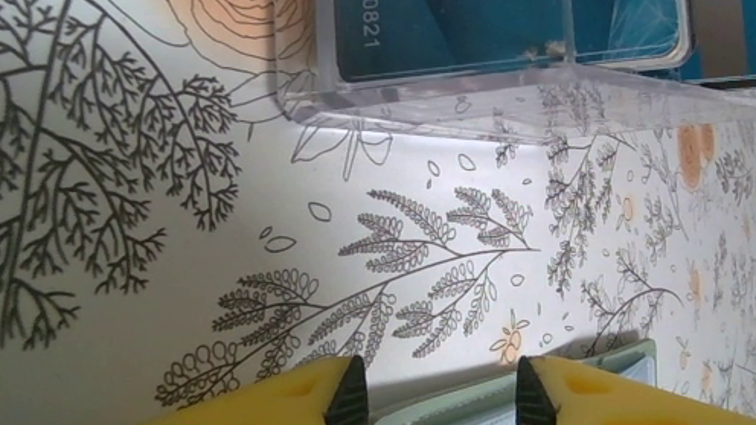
left or right the floral cloth near (154,244) - left
camera depth of the floral cloth near (154,244) - 3.2 inches
the floral cloth near (154,244) height off gripper centerline, wrist view - up: 1.0 inches
